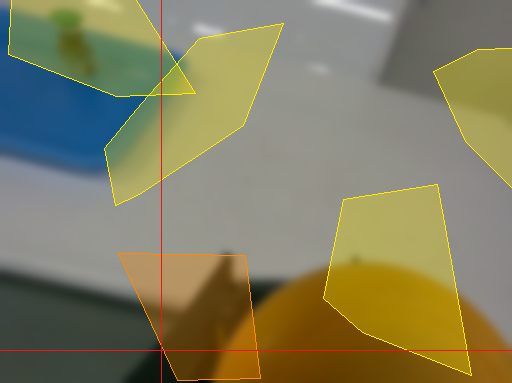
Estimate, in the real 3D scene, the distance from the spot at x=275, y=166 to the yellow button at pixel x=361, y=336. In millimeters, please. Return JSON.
{"estimate_mm": 357}
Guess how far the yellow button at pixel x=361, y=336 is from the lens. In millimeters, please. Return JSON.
{"estimate_mm": 58}
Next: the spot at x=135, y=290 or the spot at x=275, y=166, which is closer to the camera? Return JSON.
{"estimate": "spot at x=135, y=290"}
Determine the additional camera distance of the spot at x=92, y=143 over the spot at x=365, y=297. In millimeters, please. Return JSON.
{"estimate_mm": 302}
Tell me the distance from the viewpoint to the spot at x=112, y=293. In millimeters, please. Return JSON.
{"estimate_mm": 277}
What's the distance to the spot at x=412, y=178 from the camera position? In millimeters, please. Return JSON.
{"estimate_mm": 450}
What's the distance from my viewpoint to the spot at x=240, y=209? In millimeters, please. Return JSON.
{"estimate_mm": 353}
